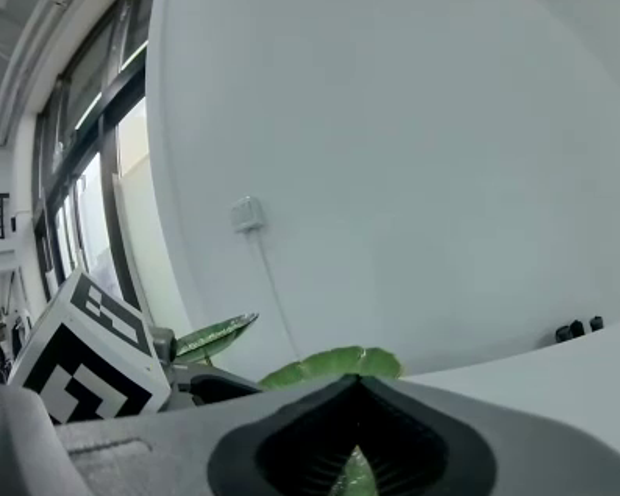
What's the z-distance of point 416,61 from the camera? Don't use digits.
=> five hundred five millimetres
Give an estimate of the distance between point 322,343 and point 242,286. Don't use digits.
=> three hundred four millimetres
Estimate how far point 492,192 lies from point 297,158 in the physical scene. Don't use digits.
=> five hundred twenty-three millimetres
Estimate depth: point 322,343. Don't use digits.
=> six hundred sixty millimetres
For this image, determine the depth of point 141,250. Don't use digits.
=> one thousand four hundred thirty-one millimetres
